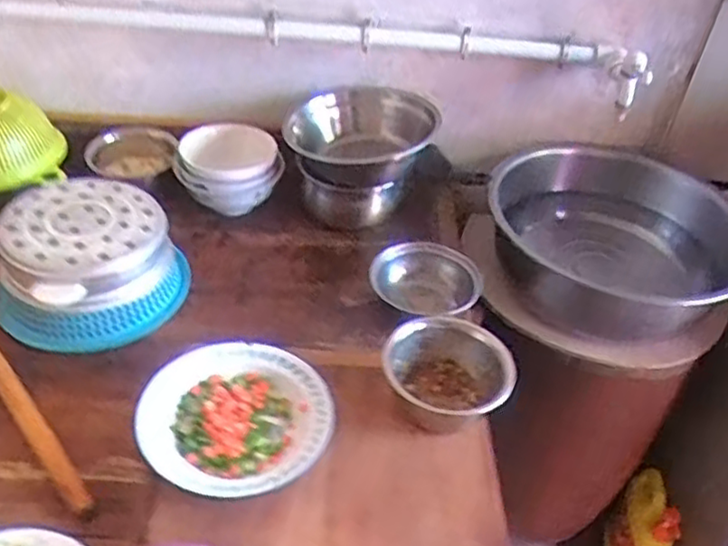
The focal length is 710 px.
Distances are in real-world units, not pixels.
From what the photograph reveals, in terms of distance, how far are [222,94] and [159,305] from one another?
34.4 cm

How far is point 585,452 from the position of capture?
3.972ft

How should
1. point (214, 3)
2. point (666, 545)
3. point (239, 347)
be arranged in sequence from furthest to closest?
point (666, 545) > point (214, 3) > point (239, 347)

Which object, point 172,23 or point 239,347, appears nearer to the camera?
point 239,347

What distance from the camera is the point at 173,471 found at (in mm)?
674

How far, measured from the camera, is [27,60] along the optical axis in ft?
3.451

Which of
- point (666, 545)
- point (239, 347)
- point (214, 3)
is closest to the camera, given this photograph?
point (239, 347)

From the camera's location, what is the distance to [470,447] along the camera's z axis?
2.463 ft

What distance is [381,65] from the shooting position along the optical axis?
42.90 inches

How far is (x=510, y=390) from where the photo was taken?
28.96 inches

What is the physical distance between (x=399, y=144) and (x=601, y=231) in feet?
1.126

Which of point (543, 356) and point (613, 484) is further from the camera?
point (613, 484)

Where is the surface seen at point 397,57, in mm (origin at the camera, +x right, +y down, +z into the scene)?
(50, -323, 1062)

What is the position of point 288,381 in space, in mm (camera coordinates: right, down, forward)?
(-82, 118, 771)

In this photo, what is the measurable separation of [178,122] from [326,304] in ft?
1.303

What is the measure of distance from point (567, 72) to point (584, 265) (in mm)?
280

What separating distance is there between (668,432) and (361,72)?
79.4 centimetres

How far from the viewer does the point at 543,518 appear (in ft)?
4.457

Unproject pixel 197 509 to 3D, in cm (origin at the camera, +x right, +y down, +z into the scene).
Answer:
(-15.4, 21.8, 65.4)

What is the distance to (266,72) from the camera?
1.037m

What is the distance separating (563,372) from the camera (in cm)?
103.6

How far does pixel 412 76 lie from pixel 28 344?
65.6cm

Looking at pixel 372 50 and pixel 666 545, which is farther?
pixel 666 545
